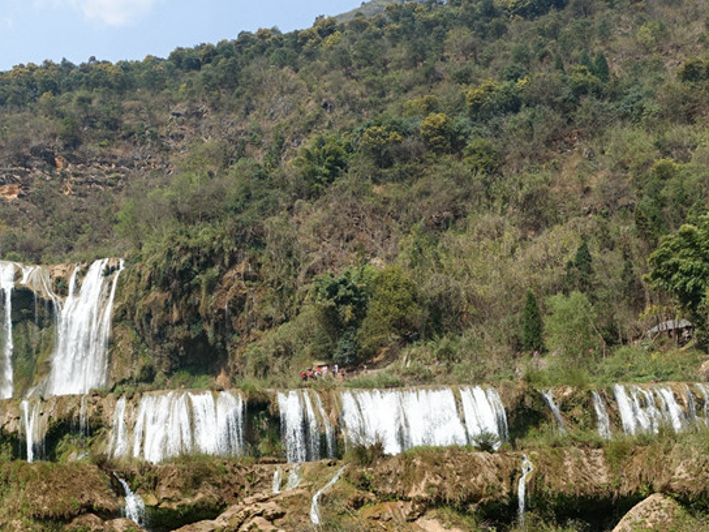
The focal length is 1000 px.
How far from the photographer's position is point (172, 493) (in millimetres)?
29552

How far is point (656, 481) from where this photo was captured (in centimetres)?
2885

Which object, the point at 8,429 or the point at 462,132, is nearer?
the point at 8,429

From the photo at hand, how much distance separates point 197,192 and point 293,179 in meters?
7.08

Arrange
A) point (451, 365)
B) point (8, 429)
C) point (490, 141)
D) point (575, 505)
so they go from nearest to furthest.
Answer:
point (575, 505) < point (8, 429) < point (451, 365) < point (490, 141)

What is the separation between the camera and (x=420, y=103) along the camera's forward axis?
8051cm

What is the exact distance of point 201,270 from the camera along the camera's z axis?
5907cm

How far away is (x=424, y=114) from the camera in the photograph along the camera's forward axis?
79172 mm

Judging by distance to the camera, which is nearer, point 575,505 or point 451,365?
point 575,505

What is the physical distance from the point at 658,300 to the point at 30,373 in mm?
34750

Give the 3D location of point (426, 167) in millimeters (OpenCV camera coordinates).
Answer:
(4851, -6683, 70910)

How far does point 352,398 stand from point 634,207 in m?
31.0

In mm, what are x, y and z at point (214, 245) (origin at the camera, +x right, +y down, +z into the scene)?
(-8588, -1179, 60375)

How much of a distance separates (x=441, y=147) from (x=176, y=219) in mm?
19500

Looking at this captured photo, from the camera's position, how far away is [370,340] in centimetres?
5360

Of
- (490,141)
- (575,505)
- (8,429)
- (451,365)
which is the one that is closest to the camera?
(575,505)

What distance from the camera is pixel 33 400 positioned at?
116ft

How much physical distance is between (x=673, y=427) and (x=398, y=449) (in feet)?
30.2

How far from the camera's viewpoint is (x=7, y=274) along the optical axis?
191 ft

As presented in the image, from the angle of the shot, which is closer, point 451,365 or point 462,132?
point 451,365

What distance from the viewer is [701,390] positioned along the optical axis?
3613 centimetres

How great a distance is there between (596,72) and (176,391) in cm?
5442

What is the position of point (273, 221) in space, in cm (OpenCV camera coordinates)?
(-546, -288, 6593)
